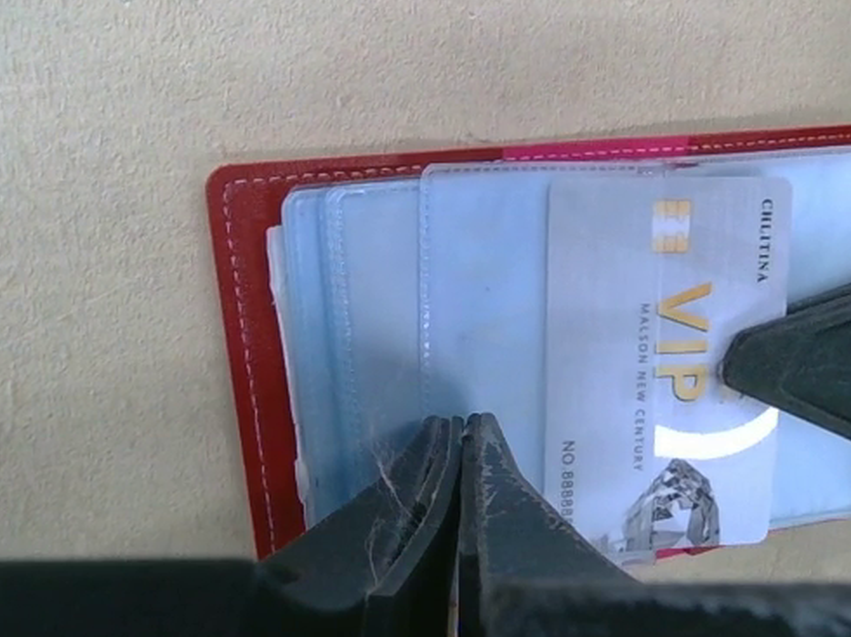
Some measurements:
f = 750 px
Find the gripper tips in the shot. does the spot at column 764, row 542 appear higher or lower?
lower
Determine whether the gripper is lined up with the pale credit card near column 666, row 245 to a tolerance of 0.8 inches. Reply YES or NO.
NO
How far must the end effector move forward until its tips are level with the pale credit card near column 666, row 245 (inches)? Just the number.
1.3
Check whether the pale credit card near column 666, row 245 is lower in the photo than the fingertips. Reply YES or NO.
NO
